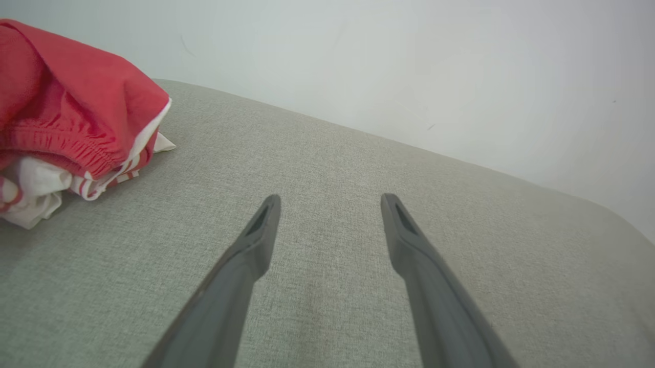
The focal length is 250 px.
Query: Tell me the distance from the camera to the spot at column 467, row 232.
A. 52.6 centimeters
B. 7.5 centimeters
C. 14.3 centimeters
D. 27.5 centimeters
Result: D
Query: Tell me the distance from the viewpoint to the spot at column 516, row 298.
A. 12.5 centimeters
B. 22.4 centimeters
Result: B
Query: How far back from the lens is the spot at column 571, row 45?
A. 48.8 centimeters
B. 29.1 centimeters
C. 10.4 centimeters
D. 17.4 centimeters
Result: A
